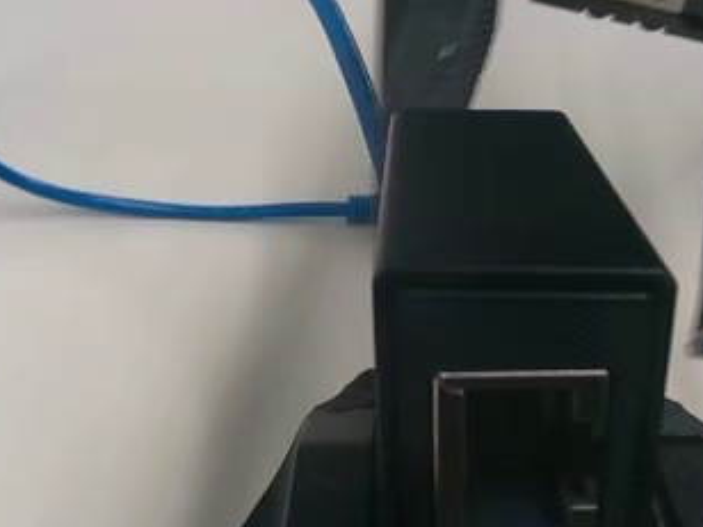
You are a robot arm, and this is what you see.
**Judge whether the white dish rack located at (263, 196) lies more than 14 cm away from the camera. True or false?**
The camera can't see the white dish rack from here.

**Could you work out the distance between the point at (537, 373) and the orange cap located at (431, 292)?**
I can't tell, because I don't see any orange cap.

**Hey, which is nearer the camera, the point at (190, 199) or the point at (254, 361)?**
the point at (254, 361)

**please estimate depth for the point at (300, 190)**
31.3 cm

